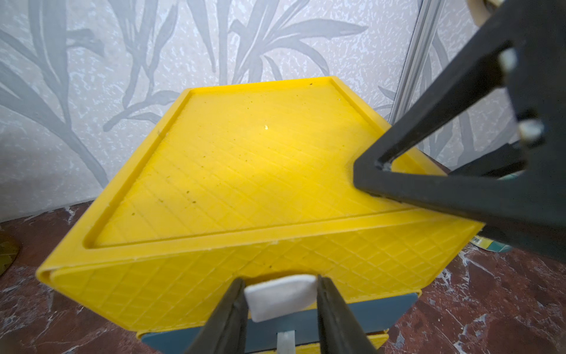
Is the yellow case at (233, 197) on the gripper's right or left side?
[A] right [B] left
[B]
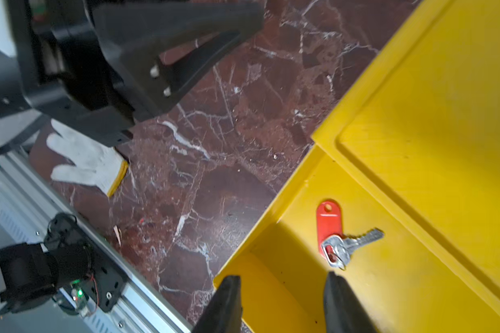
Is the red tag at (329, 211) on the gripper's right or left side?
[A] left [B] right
[B]
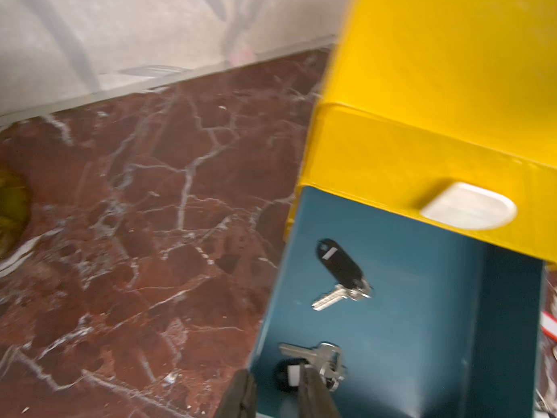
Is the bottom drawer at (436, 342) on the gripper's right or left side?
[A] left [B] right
[B]
